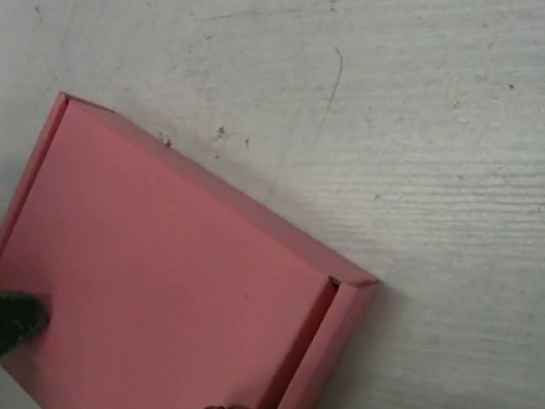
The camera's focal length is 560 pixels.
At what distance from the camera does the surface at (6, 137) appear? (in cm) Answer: 24.1 cm.
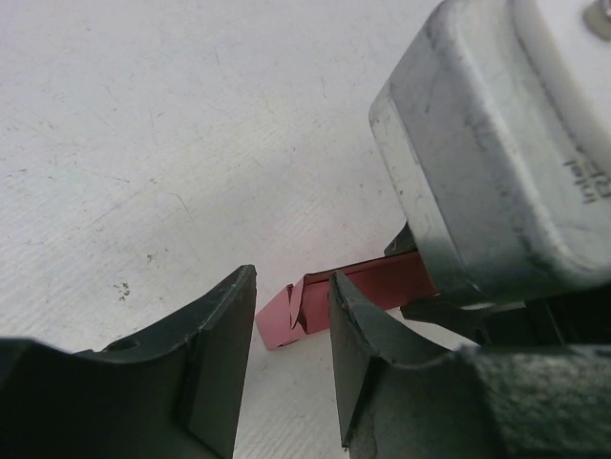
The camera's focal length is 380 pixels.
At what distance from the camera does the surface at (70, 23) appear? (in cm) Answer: 29.8 cm.
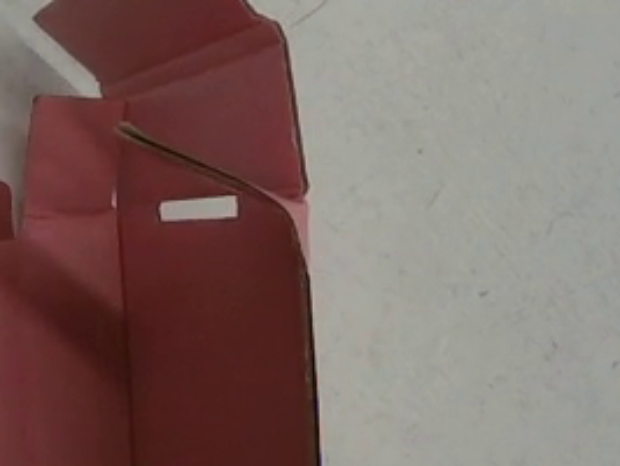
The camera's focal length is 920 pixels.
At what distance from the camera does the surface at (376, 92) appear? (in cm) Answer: 26.5 cm.
